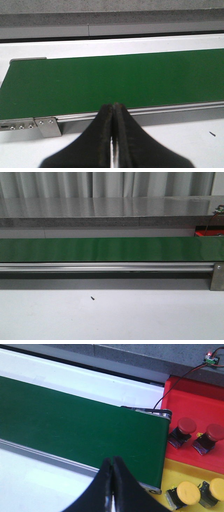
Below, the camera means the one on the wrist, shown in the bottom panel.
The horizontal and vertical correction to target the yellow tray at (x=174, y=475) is 13.3 cm right and 16.3 cm down.
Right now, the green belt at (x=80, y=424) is 24.9 cm from the gripper tips.
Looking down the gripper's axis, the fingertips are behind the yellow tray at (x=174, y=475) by 21.4 cm.
